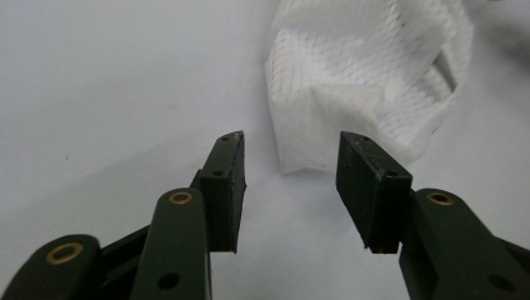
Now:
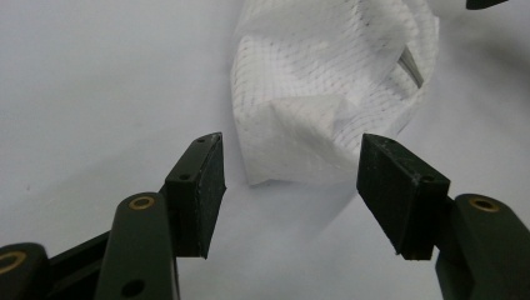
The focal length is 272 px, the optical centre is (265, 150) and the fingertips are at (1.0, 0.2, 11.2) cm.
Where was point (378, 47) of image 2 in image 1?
[412, 48]
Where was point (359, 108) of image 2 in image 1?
[394, 105]
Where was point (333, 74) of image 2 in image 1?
[365, 72]
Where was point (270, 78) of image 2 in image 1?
[306, 70]
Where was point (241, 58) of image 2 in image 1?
[279, 48]
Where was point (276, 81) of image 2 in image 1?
[312, 74]
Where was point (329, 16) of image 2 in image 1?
[366, 14]
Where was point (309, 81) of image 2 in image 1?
[342, 78]
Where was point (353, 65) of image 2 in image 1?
[386, 65]
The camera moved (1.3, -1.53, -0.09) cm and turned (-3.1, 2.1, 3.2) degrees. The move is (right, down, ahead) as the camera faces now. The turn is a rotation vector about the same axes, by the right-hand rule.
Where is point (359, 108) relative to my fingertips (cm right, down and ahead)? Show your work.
In image 1: (394, 105)
Lens distortion: small
Without the rotation = (394, 105) rotated by (3.1, -2.1, -3.2) degrees = (380, 84)
Shift in y = 84 − 108 = -24 px
Pixels from centre = 84 − 150 = -66 px
Depth = (focal length × move down − pixels from centre × move ahead) / shift = (272 × (-1.53) − (-66) × (-0.09)) / (-24) = (-416.16 − 5.94) / (-24) = -422.1 / (-24) = 17.6 cm
Right of the camera = (x − centre x) × depth / focal length = (359 − 265) × 17.6 / 272 = 6.1 cm
Down from the camera = (y − centre y) × depth / focal length = (108 − 150) × 17.6 / 272 = -2.7 cm
From the fingertips = (right, down, depth) − fingertips = (6.1, -2.7, 17.6) − (1.0, 0.2, 11.2) = (5.1, -2.9, 6.4) cm
Between the fingers? no
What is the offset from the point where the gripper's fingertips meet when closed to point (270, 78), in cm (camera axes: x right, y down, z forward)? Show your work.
In image 1: (306, 70)
Lens distortion: small
Without the rotation = (306, 70) rotated by (3.1, -2.1, -3.2) degrees = (292, 52)
Shift in y = 52 − 78 = -26 px
Pixels from centre = 52 − 150 = -98 px
Depth = (focal length × move down − pixels from centre × move ahead) / shift = (272 × (-1.53) − (-98) × (-0.09)) / (-26) = (-416.16 − 8.82) / (-26) = -424.98 / (-26) = 16.3 cm
Right of the camera = (x − centre x) × depth / focal length = (270 − 265) × 16.3 / 272 = 0.3 cm
Down from the camera = (y − centre y) × depth / focal length = (78 − 150) × 16.3 / 272 = -4.3 cm
From the fingertips = (right, down, depth) − fingertips = (0.3, -4.3, 16.3) − (1.0, 0.2, 11.2) = (-0.7, -4.5, 5.1) cm
Between the fingers? no
